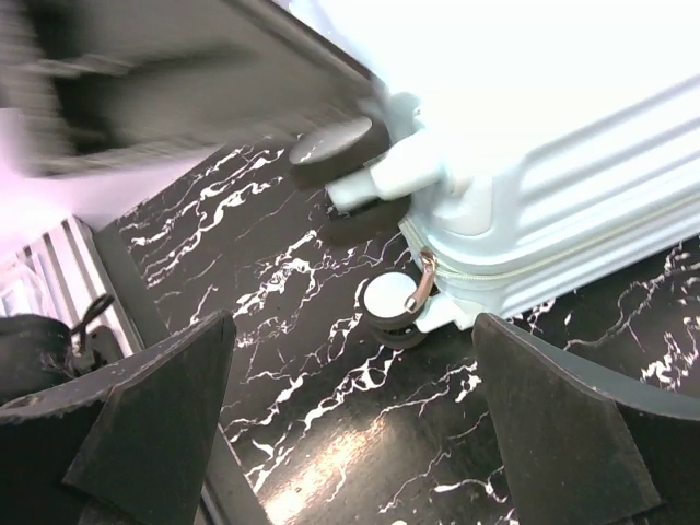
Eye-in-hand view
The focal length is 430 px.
Of the spot at <640, 451> and the spot at <353, 289>, the camera is closer to the spot at <640, 451>.
The depth of the spot at <398, 113> is 22.3 centimetres.
The spot at <159, 282> is farther from the camera than the spot at <668, 310> by 14.8 centimetres.
From the lens, the spot at <617, 398> is about 7.4 centimetres away.
